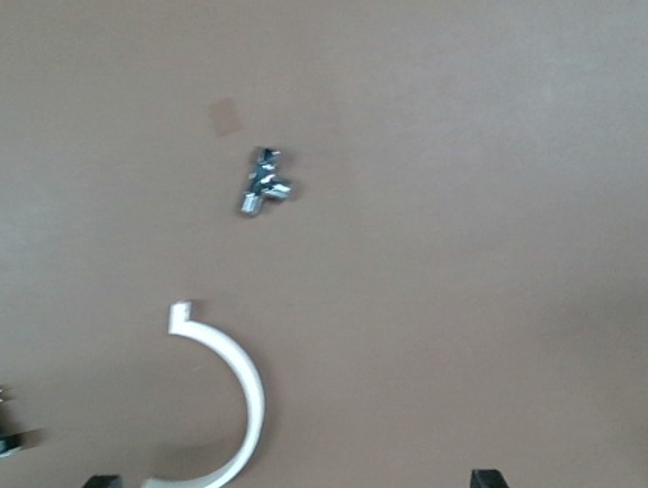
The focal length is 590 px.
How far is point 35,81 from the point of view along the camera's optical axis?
0.517 meters

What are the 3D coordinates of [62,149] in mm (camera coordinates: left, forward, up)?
(228, 520, 82)

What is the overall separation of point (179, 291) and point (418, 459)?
0.268m

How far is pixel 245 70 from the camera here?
519 millimetres

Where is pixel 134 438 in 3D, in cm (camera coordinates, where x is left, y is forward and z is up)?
(17.3, 53.2, -17.7)

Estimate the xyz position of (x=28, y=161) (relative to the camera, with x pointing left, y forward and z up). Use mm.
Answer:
(259, 520, 71)

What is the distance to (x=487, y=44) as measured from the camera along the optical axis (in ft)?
1.708

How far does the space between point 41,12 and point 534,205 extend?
0.463 m

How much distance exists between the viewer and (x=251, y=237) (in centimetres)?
52.5

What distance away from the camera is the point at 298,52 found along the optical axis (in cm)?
51.9

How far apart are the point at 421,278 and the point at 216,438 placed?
236 millimetres

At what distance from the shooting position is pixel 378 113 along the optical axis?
1.713 feet

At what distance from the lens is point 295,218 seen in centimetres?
52.5

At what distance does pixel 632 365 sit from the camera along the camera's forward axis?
0.535 metres

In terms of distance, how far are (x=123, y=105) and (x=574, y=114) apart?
39.9 centimetres

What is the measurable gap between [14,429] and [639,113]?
0.633 metres

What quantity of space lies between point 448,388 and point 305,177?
232mm

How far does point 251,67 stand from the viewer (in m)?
0.519
